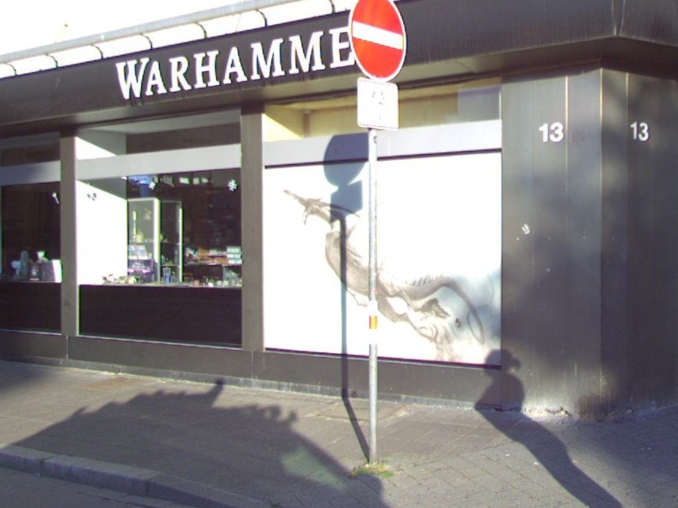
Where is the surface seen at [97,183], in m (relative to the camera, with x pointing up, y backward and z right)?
(0.91, -10.31, -3.14)

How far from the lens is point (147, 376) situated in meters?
9.34

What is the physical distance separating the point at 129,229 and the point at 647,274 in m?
7.10

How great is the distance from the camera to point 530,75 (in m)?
6.47

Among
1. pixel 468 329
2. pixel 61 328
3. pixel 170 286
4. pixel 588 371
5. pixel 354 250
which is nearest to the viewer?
pixel 588 371

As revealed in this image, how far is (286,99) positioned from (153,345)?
3247 millimetres

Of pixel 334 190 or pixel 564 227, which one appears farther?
pixel 334 190

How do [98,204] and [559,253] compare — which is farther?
[98,204]

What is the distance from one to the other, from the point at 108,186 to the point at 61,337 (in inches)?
79.3

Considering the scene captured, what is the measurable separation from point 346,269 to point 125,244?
422cm

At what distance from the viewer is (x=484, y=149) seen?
6.76 m

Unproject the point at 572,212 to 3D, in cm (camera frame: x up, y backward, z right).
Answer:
(33, -627, 199)

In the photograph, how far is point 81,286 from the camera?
400 inches

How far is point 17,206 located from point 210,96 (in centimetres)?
1084

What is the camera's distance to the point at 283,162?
8.04 metres

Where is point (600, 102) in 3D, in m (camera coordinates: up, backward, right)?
(1.22, -6.12, 2.17)

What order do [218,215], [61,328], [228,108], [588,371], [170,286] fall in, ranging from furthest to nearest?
[218,215], [61,328], [170,286], [228,108], [588,371]

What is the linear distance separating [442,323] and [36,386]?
5.08 meters

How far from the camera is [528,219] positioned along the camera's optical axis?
6.51m

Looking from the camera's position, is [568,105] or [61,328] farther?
[61,328]

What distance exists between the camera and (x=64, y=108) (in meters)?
9.14

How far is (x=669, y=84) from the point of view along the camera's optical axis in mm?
6418

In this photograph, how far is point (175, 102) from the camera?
8.46 metres
